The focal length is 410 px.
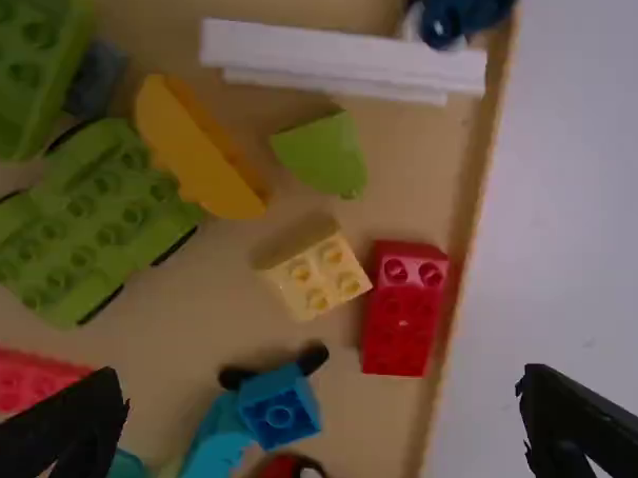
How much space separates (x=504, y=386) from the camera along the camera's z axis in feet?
0.774

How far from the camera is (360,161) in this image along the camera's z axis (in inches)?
6.31

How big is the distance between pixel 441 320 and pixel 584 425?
144 mm

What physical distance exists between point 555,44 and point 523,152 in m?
0.047

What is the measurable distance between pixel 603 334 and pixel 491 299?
0.070 meters

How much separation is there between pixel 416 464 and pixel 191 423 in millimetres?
138

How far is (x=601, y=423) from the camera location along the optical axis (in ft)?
0.224

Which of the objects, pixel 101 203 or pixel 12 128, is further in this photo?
pixel 101 203

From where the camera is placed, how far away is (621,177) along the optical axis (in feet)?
0.645

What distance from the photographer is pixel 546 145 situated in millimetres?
191

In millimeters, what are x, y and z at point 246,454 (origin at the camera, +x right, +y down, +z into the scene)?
(-43, 128, 243)

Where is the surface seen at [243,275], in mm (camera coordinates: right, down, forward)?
(-38, 18, 207)

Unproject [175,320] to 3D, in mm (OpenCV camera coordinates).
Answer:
(-75, 43, 215)

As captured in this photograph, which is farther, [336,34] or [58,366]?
[58,366]

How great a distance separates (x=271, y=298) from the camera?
212 mm

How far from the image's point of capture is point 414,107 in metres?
0.182

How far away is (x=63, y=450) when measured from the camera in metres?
0.074

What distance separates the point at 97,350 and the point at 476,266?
8.12 inches

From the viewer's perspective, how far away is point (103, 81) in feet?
0.555

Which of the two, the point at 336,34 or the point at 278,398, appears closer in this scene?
the point at 336,34

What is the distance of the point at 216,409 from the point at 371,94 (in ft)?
0.589

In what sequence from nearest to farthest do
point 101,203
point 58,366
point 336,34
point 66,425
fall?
point 66,425, point 336,34, point 101,203, point 58,366

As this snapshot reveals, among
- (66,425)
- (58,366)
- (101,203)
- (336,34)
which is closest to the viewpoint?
(66,425)
